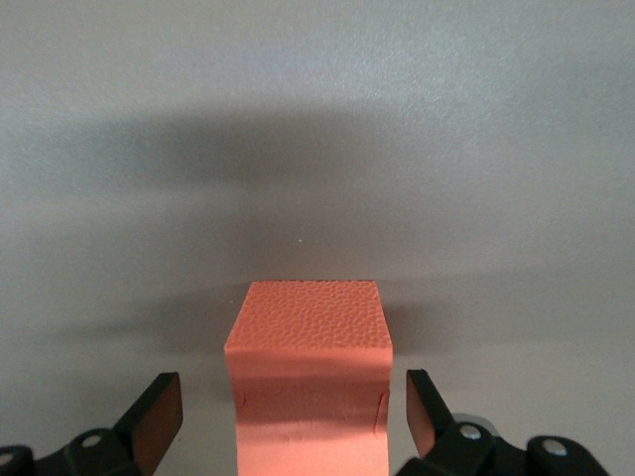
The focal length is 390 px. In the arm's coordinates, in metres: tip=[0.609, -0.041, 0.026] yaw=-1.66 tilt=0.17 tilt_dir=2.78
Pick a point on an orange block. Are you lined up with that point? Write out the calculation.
Orange block: at (310, 346)
Going straight down, the gripper lands at: (294, 379)
Offset right in the picture ≈ 0.008 m
Offset up in the picture ≈ 0.032 m
Picture right, in the arm's axes = (cos(yaw), sin(yaw)) = (cos(-1.66), sin(-1.66)) = (-0.089, -0.996)
Picture up, in the arm's axes = (-sin(yaw), cos(yaw)) = (0.996, -0.089)
Move = offset right * picture right + offset up * picture up = 0.008 * (-0.089, -0.996) + 0.032 * (0.996, -0.089) = (0.031, -0.011) m
Target = tip + move = (0.609, -0.041) + (0.031, -0.011) = (0.640, -0.052) m
Length of the move = sqrt(0.031^2 + (-0.011)^2) = 0.033 m
Lined up (within 0.02 m)? 0.033 >= 0.02, so no
